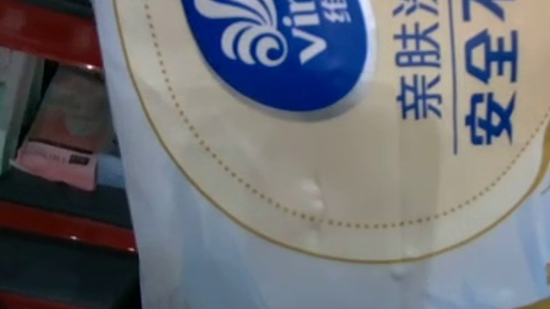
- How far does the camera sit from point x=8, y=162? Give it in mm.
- 714 mm
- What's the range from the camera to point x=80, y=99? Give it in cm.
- 76.0 cm
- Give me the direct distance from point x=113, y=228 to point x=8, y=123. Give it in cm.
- 20.4 cm
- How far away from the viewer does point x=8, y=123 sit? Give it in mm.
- 700 mm
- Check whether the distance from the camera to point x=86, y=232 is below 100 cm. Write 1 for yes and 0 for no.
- 1
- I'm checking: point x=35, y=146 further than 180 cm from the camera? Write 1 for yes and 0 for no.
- 0
